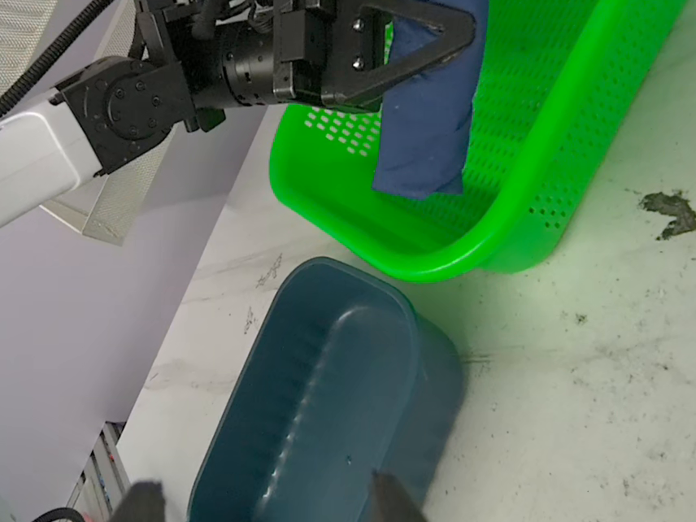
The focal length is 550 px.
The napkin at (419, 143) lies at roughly 323 millimeters from the camera.
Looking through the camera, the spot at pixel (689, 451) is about 299 millimeters away.
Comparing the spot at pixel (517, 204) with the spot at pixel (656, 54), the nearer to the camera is the spot at pixel (517, 204).
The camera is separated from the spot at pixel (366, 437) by 431 millimeters.
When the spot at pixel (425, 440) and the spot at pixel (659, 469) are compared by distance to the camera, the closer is the spot at pixel (659, 469).
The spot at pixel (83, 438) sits 758 millimeters from the camera.
